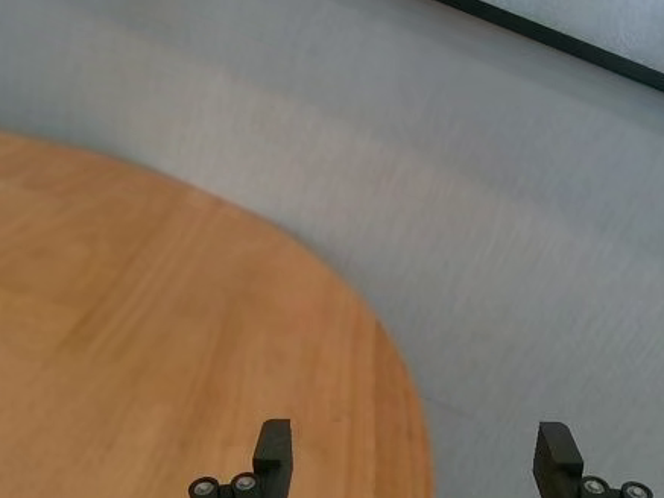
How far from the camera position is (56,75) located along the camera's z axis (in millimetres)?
625

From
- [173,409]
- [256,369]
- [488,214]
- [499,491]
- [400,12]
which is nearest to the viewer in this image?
[173,409]

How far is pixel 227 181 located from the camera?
0.60 m

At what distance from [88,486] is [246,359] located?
0.14 metres

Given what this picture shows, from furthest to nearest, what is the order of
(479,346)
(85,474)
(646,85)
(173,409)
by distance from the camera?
(479,346) → (646,85) → (173,409) → (85,474)

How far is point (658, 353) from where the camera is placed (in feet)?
1.71

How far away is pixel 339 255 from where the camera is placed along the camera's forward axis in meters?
0.59

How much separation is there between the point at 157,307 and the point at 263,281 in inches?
3.82

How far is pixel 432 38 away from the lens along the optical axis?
495mm

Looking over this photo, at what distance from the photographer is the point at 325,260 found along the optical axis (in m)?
0.60

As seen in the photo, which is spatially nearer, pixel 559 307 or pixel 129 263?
pixel 129 263

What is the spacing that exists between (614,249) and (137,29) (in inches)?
18.79

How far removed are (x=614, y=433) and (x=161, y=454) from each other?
45.0 cm

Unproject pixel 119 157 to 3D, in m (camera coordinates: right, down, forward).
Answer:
(-0.216, -0.093, 0.634)

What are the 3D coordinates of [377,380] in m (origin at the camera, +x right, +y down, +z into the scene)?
(0.033, 0.094, 0.422)

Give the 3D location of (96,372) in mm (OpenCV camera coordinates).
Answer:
(-136, 72, 353)

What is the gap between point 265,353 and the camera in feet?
1.36

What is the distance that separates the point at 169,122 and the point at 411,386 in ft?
1.17

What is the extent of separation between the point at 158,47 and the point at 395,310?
0.34m

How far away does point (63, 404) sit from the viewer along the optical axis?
32.6 cm

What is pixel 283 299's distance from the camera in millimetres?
480

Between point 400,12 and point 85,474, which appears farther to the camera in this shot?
point 400,12

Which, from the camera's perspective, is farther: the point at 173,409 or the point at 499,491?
the point at 499,491
